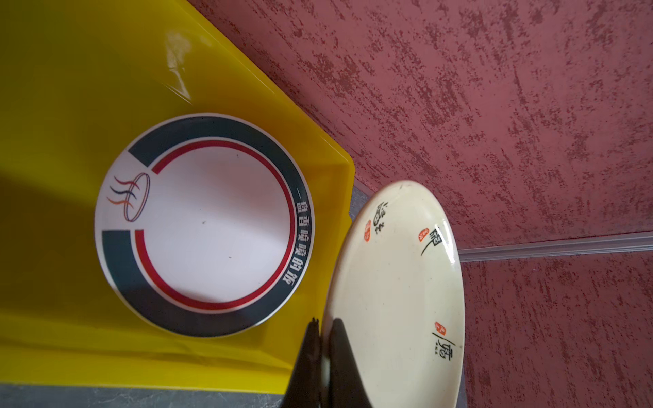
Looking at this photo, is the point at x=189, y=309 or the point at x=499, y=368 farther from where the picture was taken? point at x=499, y=368
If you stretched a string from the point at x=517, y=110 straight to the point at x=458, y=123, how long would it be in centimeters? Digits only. 6.7
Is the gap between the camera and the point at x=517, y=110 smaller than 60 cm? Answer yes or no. yes
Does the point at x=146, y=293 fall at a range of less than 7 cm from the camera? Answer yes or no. no
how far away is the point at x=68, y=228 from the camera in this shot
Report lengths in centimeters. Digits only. 17.9
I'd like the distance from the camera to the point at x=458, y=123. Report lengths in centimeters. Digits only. 33.8
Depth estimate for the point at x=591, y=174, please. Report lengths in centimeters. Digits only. 38.9
